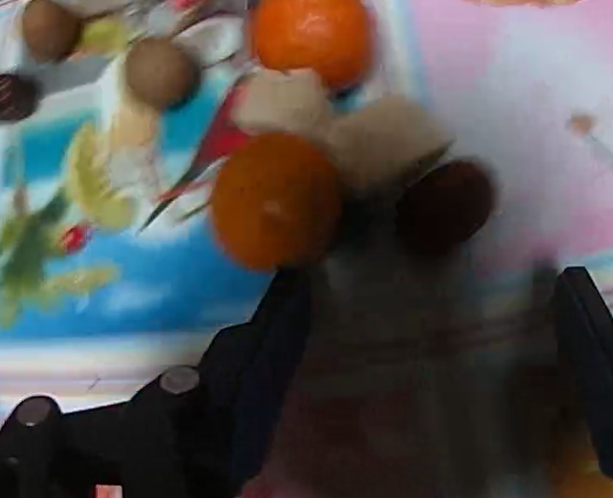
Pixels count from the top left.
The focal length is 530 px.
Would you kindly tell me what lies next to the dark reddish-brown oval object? A pale beige, irregularly shaped piece lies right next to it.
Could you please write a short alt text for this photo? A robot gripper reaches towards round fruit and other small items on a colourful printed surface.
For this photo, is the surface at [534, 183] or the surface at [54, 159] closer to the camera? surface at [534, 183]
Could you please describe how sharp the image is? Rather soft and blurry.
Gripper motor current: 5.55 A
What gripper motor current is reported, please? 5.55 A
